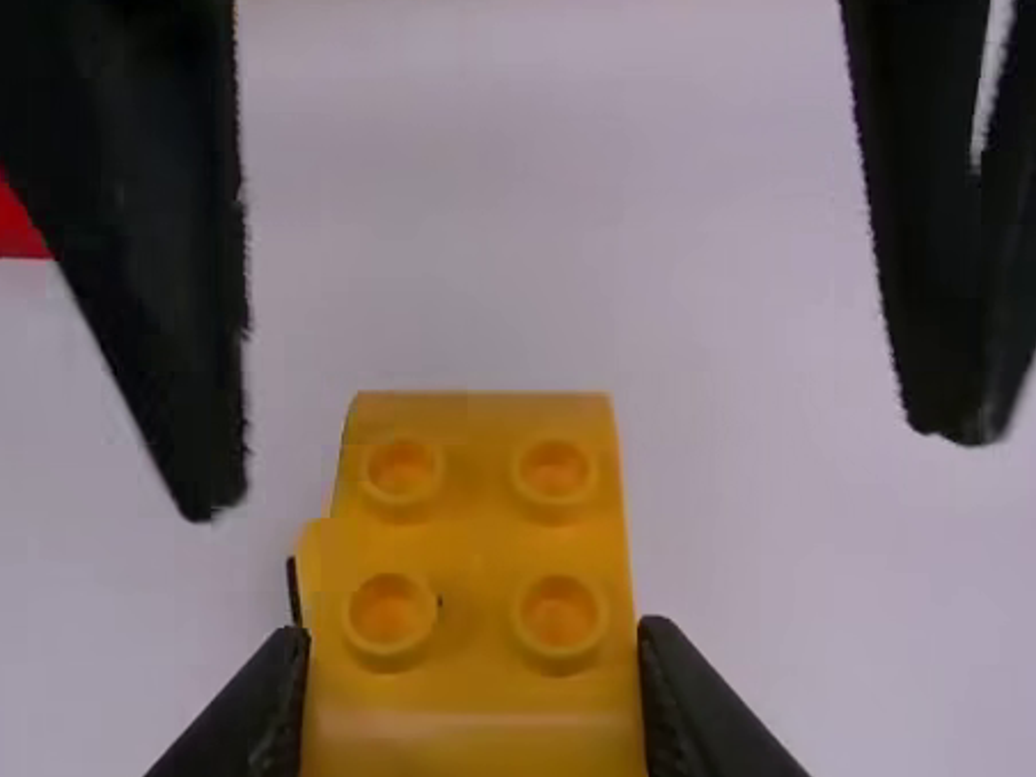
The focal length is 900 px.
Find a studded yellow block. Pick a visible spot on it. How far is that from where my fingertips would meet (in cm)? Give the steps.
Where the fingertips would meet: at (476, 674), depth ~ 9.5 cm
Studded yellow block: at (475, 757), depth ~ 7.7 cm
Forward = object depth - fingertip depth = 7.7 - 9.5 = -1.8 cm
Right of the fingertips ~ 0.0 cm
Down from the fingertips ~ 0.1 cm
Distance = sqrt(forward**2 + right**2 + down**2) = sqrt((-1.8)**2 + 0.0**2 + 0.1**2) = 1.8 cm
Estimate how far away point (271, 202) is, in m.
0.371
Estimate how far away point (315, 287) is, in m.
0.350
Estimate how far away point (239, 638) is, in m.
0.278
